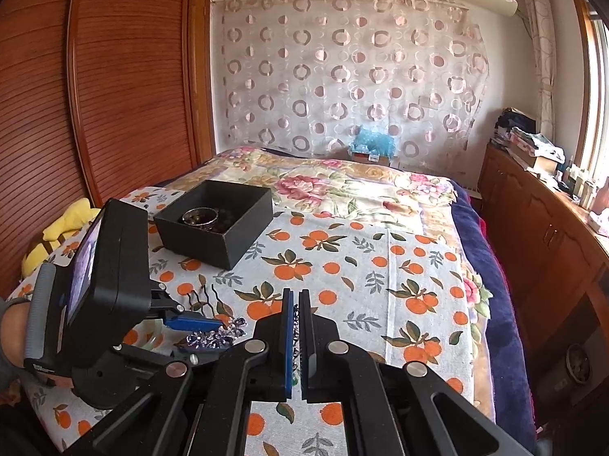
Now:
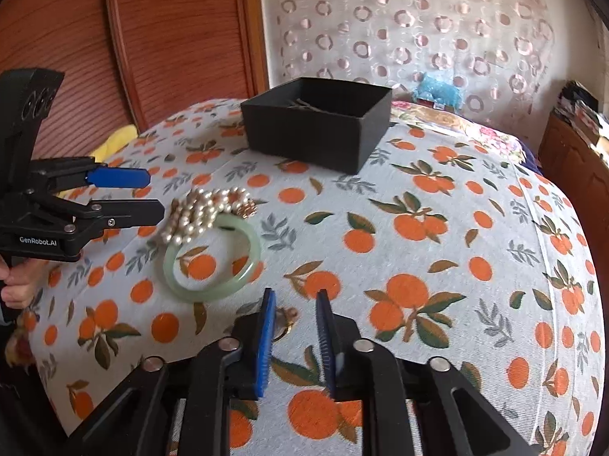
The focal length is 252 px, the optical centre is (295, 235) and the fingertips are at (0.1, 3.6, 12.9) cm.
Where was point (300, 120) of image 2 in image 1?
[190, 233]
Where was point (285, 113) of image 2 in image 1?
[181, 227]
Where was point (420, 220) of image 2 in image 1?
[268, 304]
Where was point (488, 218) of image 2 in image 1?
[333, 295]
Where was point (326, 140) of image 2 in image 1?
[206, 248]
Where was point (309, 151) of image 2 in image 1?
[199, 254]
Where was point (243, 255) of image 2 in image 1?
[152, 330]
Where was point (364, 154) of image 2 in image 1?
[236, 255]
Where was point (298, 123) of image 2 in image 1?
[189, 235]
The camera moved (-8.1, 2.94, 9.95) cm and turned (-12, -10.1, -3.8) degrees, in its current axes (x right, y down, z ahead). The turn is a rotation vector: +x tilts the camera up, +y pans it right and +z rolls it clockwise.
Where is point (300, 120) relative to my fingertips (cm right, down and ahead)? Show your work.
In image 1: (190, 233)
Lens distortion: too large to triangulate
Depth by eye: about 20.5 cm
Right of the camera: about 0.4 cm
Down from the camera: about -10.1 cm
Offset = (right, down, depth) - fingertips = (0.4, -10.1, 20.5) - (0.1, 3.6, 12.9) = (0.3, -13.7, 7.6) cm
Between the fingers? no
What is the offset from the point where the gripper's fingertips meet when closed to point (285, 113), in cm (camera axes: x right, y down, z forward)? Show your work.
In image 1: (181, 227)
Lens distortion: too large to triangulate
Depth by eye: about 20.7 cm
Right of the camera: about -0.9 cm
Down from the camera: about -11.0 cm
Offset = (right, down, depth) - fingertips = (-0.9, -11.0, 20.7) - (0.1, 3.6, 12.9) = (-1.0, -14.6, 7.8) cm
Between the fingers? no
